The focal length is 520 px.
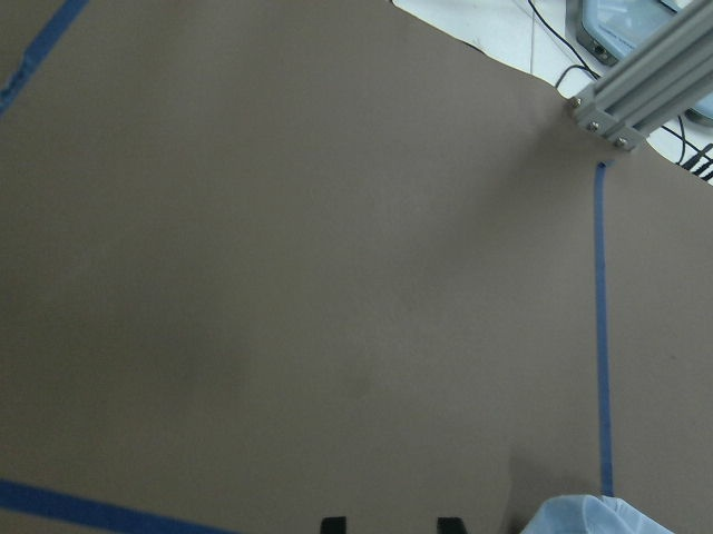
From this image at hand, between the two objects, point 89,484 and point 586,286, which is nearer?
point 89,484

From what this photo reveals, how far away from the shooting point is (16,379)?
0.22 m

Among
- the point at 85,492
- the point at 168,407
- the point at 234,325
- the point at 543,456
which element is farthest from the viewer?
the point at 543,456

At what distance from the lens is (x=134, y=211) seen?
0.871 feet

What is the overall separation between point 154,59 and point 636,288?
14.95 inches

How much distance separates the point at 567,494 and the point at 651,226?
0.840ft

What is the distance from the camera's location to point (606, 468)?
1.068ft

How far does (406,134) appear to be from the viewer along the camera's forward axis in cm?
36.8

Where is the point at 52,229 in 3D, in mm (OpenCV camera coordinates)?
(-144, -19, 246)

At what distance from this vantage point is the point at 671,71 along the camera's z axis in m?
0.39

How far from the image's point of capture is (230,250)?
27.9 cm

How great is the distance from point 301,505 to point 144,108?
0.746ft

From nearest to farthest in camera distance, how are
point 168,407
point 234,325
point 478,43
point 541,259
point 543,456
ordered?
point 168,407 < point 234,325 < point 543,456 < point 541,259 < point 478,43

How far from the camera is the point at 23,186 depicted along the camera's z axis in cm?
24.8

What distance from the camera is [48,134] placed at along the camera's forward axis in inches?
10.34

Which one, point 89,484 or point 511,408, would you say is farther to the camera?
point 511,408

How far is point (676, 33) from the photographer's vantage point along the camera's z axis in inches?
14.67

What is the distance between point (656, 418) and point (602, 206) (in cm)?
17.1

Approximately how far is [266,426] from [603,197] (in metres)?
0.34

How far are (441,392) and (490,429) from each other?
0.04m

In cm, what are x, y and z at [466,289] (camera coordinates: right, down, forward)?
(7.0, 1.3, 33.4)

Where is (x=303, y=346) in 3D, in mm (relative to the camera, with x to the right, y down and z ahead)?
(-28, 41, 274)

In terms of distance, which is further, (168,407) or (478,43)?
(478,43)
